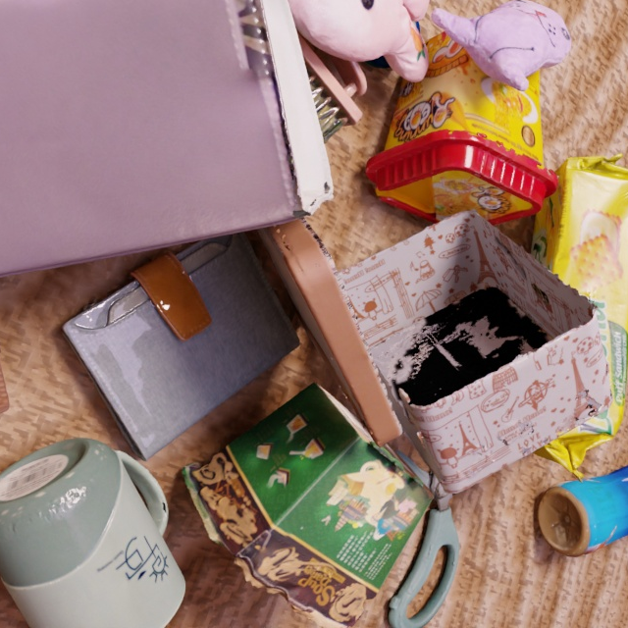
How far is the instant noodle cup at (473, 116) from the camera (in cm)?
66.8
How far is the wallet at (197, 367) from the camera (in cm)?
57.0
